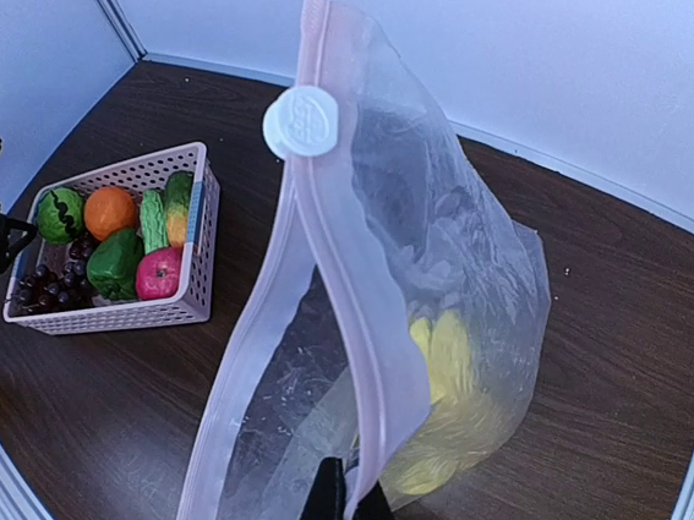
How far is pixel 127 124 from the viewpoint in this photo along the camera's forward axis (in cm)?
64.9

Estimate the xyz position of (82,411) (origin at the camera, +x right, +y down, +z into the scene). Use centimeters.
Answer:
(-33.0, 19.1, 42.3)

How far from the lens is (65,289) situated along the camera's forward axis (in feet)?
1.46

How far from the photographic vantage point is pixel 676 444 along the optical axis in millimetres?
309

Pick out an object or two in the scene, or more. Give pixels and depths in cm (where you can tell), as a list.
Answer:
- white slider (299, 121): 8.0 cm
- red apple (158, 273): 40.3 cm
- zip-top bag (462, 280)
- zipper (351, 329)

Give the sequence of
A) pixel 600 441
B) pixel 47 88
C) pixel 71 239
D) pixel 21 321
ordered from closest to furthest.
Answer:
pixel 600 441, pixel 21 321, pixel 71 239, pixel 47 88

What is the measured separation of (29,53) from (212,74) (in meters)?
0.39

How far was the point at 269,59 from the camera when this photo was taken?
2.024 feet

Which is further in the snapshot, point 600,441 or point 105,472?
point 105,472

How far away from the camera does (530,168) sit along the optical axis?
1.580 ft

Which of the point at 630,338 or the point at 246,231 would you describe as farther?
the point at 246,231

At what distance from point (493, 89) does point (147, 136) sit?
0.54 meters

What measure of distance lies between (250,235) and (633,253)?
46.4cm

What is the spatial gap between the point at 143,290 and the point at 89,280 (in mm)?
99

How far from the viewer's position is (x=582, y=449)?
33.2 centimetres

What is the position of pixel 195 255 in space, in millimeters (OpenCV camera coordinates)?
(-162, -5, 424)

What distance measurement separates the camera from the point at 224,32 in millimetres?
608

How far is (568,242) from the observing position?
0.43m
